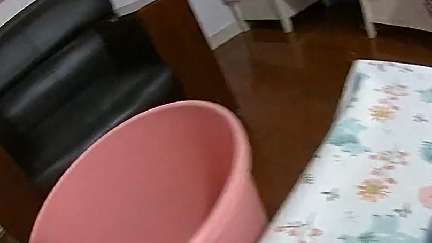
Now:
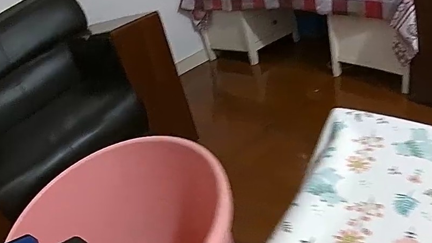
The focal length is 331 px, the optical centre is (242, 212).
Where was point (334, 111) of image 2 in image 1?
[357, 63]
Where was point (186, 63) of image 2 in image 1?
[220, 37]
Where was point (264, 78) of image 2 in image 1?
[300, 45]
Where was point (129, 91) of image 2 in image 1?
[163, 67]
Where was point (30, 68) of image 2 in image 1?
[62, 56]
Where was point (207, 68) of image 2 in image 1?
[242, 39]
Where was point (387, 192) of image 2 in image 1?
[412, 140]
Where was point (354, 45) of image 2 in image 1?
[386, 5]
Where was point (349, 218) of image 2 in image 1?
[373, 167]
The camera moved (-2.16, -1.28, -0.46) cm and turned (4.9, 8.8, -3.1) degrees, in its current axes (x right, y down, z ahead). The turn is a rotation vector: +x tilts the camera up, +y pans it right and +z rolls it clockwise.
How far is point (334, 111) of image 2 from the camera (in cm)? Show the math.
Match in image 1: (357, 63)
Lens distortion: too large to triangulate
Depth ≈ 32.7 cm
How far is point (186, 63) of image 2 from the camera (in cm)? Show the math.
Match in image 1: (220, 37)
Lens distortion: too large to triangulate
Depth ≈ 188.8 cm
